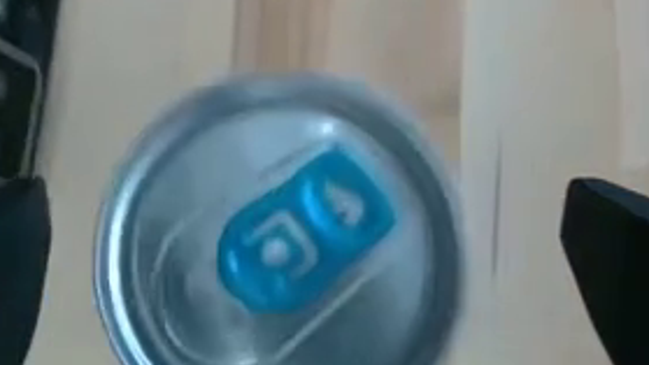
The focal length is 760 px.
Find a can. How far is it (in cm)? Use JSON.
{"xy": [282, 273], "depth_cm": 10.8}
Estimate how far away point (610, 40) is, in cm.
23.8
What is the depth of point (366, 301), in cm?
10.6
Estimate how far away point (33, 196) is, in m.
0.101
